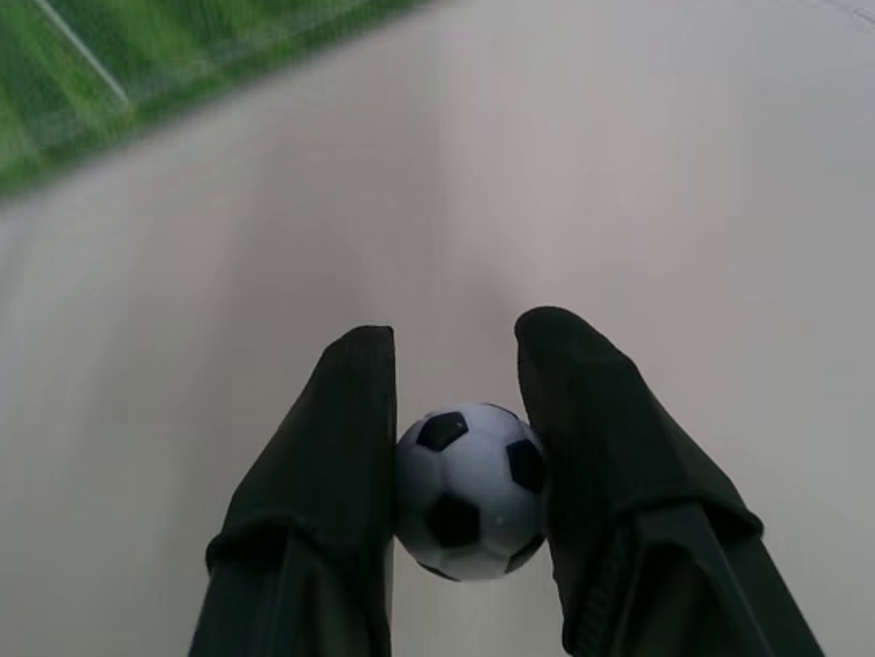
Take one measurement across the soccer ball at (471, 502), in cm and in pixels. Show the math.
Actual size ≈ 2.1 cm
Endpoints: (471, 404), (471, 579)
Apparent size = 579 - 404 = 175 px
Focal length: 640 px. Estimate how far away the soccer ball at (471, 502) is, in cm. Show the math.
Depth = focal length × actual size / apparent size = 640 × 2.1 / 175 = 7.7 cm
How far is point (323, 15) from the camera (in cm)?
18.8
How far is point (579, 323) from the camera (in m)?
0.088
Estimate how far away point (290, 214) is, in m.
0.153
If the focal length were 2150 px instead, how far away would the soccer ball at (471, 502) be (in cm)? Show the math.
Depth = focal length × actual size / apparent size = 2150 × 2.1 / 175 = 25.8 cm
